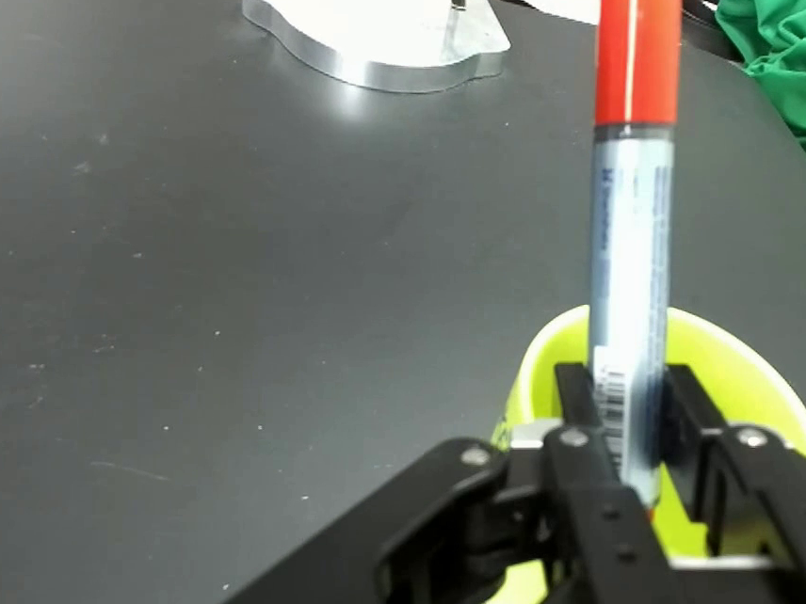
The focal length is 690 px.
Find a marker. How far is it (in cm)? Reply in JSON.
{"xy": [635, 87], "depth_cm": 14.8}
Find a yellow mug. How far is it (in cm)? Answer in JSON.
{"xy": [748, 389], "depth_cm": 20.3}
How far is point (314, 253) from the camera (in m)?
0.333
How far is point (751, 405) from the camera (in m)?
0.202
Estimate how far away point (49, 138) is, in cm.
34.1
